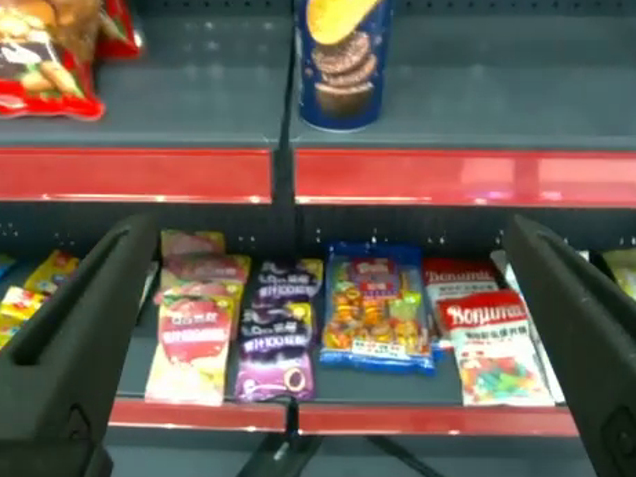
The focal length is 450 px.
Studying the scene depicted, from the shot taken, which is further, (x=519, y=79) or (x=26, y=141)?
(x=519, y=79)

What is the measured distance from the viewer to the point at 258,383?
0.62 meters

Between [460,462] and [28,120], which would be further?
[460,462]

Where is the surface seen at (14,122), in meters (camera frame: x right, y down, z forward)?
(-0.249, -0.095, 0.361)

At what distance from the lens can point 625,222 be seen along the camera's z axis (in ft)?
2.63

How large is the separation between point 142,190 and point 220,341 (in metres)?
0.36

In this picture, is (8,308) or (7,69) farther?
(8,308)

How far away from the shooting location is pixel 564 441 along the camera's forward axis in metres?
0.99

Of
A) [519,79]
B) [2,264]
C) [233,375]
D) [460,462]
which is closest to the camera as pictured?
[519,79]

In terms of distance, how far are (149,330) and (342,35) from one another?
54.5cm

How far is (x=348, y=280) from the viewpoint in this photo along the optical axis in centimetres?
72.4

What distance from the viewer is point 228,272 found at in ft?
2.46

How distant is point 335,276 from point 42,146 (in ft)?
1.57

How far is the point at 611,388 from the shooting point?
0.287ft

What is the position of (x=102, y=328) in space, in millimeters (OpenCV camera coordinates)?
(-44, 18, 89)

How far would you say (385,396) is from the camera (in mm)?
626

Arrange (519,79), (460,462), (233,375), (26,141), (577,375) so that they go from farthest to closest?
(460,462) → (233,375) → (519,79) → (26,141) → (577,375)

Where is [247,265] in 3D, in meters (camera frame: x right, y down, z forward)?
(-0.122, 0.047, 0.768)

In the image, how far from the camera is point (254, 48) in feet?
1.53

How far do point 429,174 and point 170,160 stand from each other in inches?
7.53

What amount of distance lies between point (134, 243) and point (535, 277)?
0.334 ft

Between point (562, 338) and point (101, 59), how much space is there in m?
0.49

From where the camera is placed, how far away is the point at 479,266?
78.4 cm
